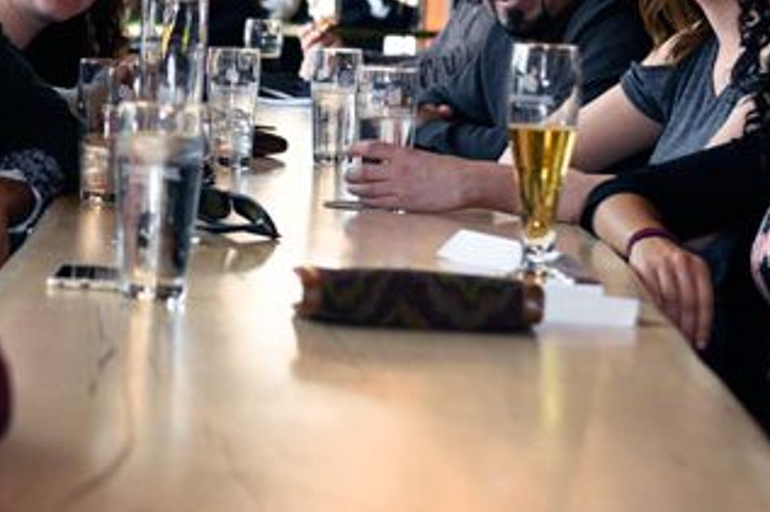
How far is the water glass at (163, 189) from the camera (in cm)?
163.6
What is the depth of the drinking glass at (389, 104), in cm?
252.8
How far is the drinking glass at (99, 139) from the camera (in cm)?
268.6
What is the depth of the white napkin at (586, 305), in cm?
161.4
